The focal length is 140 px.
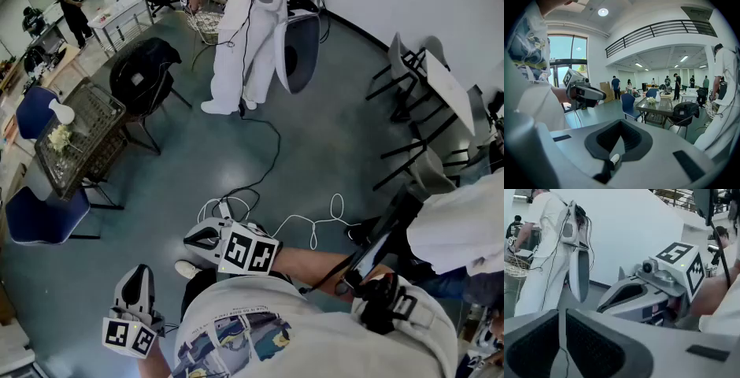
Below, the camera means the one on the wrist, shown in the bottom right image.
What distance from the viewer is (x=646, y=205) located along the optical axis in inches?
121.80

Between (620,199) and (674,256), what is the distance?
10.796ft

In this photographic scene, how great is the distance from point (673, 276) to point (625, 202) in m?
3.305

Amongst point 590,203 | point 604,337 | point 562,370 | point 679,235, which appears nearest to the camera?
point 604,337

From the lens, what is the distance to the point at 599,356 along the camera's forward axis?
0.082 meters

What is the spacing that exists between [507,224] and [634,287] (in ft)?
10.991

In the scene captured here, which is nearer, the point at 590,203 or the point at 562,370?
the point at 562,370

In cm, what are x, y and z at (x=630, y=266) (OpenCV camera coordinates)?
(21.1, -39.2, 345.6)

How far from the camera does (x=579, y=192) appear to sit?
2.728 metres

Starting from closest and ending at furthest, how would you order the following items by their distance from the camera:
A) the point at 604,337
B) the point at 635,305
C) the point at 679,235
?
the point at 604,337 → the point at 635,305 → the point at 679,235

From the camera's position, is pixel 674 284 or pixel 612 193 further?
pixel 612 193

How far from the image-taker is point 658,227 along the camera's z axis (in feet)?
10.794

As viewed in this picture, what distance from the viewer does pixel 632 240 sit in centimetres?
327.8

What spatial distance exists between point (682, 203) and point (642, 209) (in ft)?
8.752

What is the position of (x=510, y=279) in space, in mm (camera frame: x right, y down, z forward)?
(-2016, 43, 2028)

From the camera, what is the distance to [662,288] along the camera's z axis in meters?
0.237

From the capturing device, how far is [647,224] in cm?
322.3

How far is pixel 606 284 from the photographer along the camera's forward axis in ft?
11.372

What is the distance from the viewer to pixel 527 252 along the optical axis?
69.34 inches

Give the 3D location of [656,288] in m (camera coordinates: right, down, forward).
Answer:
(0.056, 0.009, 0.244)

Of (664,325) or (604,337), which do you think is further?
(664,325)

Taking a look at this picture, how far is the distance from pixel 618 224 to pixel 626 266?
1002mm

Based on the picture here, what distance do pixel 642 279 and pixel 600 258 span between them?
3.100m
